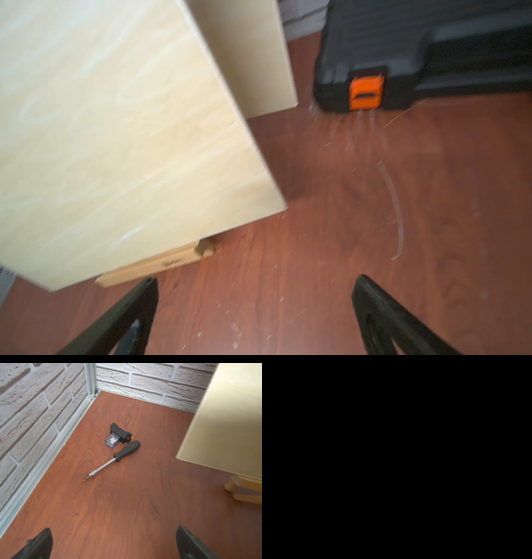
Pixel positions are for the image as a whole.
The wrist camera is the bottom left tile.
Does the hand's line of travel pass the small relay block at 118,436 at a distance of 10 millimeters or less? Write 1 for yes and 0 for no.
0
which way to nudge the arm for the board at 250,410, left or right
Right.
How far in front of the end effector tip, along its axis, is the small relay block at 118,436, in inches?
11.8 inches.
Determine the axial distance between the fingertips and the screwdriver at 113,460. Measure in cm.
23.9 centimeters.
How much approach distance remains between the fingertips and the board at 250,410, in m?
0.157 meters.
